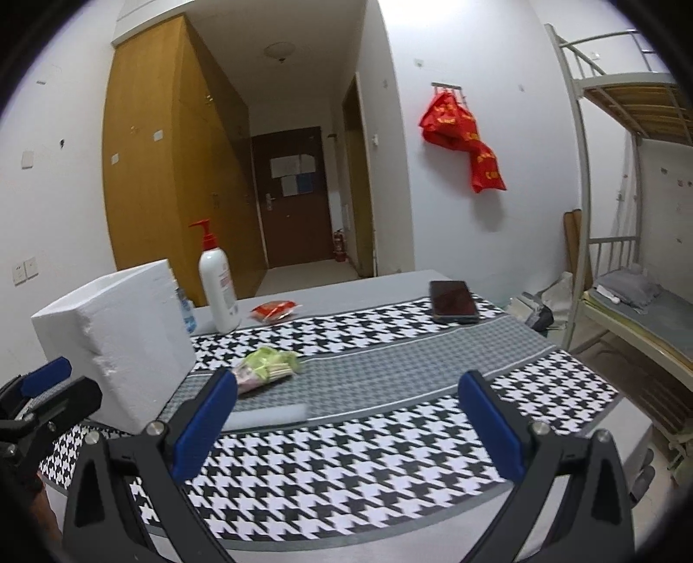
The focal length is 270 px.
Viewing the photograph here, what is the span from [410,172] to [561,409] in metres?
1.305

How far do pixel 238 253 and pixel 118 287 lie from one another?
2.415m

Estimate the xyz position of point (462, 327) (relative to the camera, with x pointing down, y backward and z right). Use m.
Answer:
(0.048, -0.370, 0.173)

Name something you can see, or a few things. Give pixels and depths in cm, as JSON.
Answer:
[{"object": "small blue-labelled bottle", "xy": [186, 310], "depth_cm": 45.4}]

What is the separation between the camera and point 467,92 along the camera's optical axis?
43.33 inches

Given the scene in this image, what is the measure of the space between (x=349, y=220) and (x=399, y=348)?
299.1cm

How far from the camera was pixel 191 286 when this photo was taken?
1375mm

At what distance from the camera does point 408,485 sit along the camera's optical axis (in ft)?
0.526

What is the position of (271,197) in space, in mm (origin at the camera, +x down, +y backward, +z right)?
(-1420, -3594, -1099)

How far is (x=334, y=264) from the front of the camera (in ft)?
12.382

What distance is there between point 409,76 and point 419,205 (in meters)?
0.760

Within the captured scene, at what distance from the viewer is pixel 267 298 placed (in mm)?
573

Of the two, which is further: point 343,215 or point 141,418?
point 343,215

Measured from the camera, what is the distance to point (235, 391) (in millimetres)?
103

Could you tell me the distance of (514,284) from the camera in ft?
5.167

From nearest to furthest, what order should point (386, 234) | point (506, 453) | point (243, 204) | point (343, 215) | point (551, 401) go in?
1. point (506, 453)
2. point (551, 401)
3. point (386, 234)
4. point (243, 204)
5. point (343, 215)

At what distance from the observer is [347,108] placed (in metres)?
2.314

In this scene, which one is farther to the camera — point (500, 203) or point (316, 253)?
point (316, 253)
